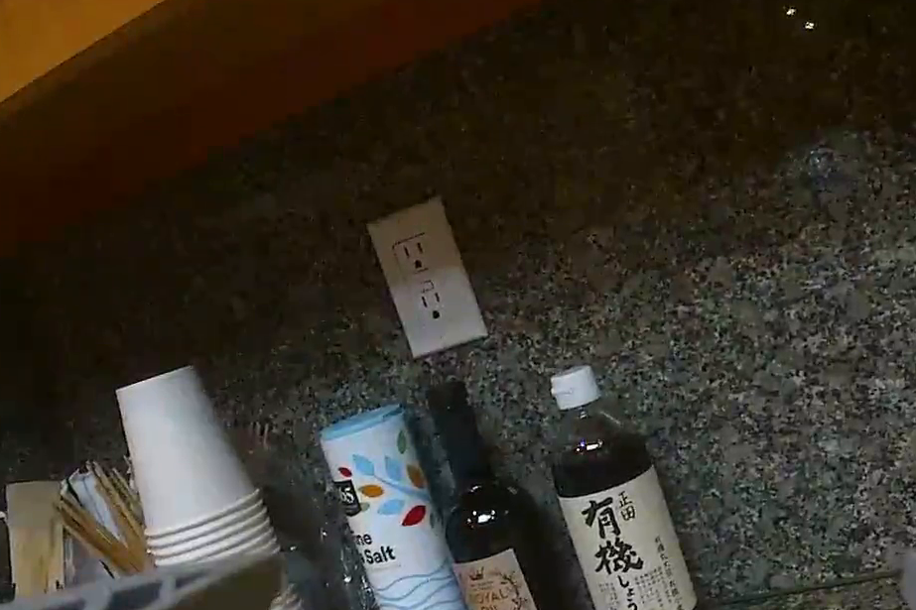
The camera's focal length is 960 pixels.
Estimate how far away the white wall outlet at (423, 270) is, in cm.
72.8
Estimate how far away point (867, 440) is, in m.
0.64
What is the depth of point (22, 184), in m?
0.67
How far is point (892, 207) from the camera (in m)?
0.61
